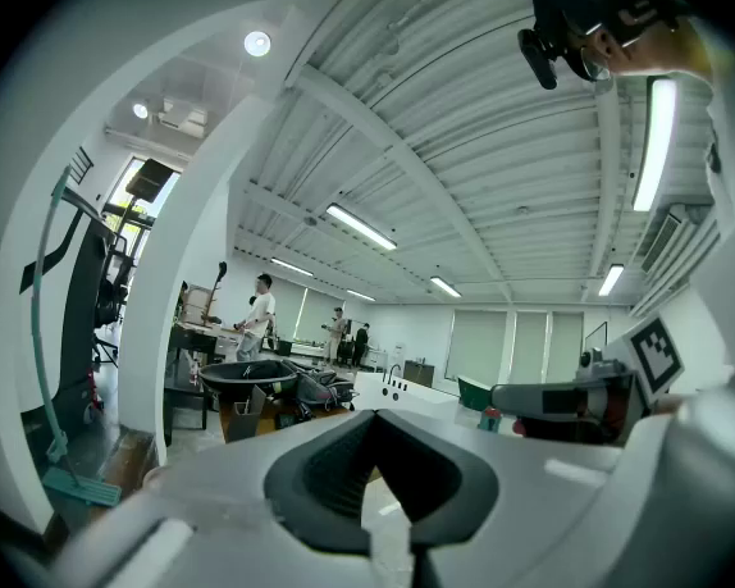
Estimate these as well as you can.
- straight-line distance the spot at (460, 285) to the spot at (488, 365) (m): 2.0
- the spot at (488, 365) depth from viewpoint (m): 3.9
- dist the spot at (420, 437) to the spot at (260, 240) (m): 5.1
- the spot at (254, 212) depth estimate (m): 3.2
